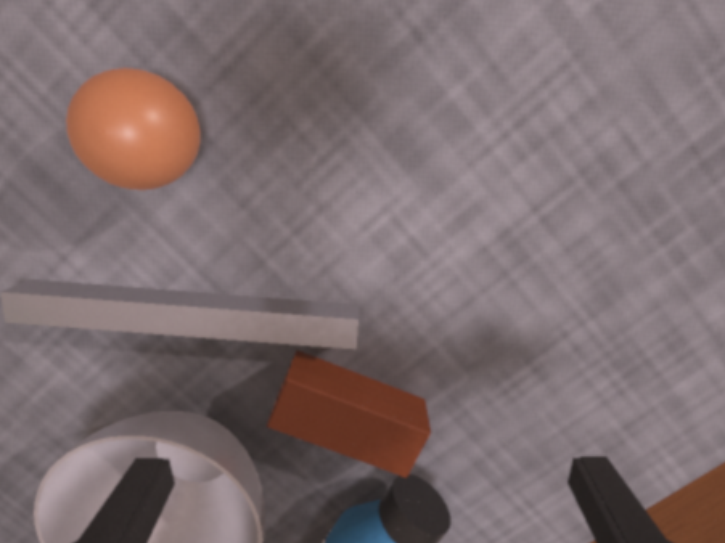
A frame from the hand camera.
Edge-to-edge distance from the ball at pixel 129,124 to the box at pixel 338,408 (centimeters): 9.0 centimeters
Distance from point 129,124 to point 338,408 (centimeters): 13.3 centimeters
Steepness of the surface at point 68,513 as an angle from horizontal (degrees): 74°
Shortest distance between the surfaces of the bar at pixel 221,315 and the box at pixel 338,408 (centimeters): 1.1 centimeters
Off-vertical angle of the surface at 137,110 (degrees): 55°
